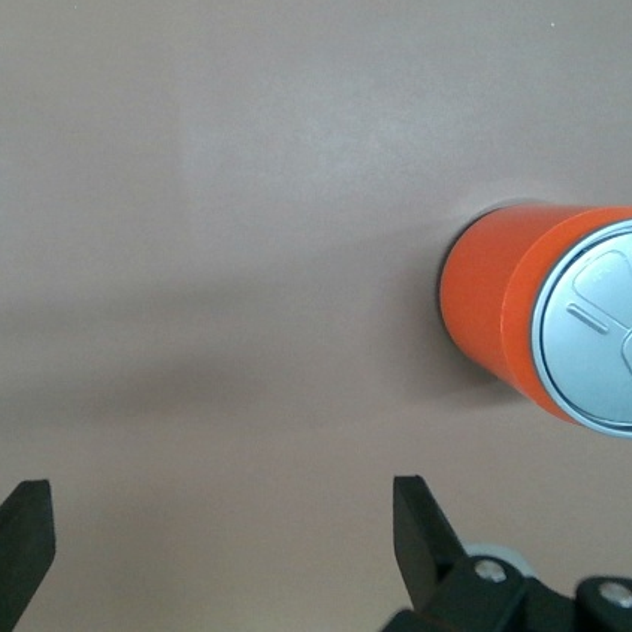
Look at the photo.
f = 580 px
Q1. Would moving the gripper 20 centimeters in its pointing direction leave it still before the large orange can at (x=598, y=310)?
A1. yes

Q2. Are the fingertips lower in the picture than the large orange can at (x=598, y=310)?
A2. Yes.

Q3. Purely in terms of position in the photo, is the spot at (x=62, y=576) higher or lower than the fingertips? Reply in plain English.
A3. The spot at (x=62, y=576) is lower in the photo.

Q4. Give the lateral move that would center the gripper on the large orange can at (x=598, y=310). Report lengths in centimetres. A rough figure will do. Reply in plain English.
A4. It comes to 26 centimeters right.

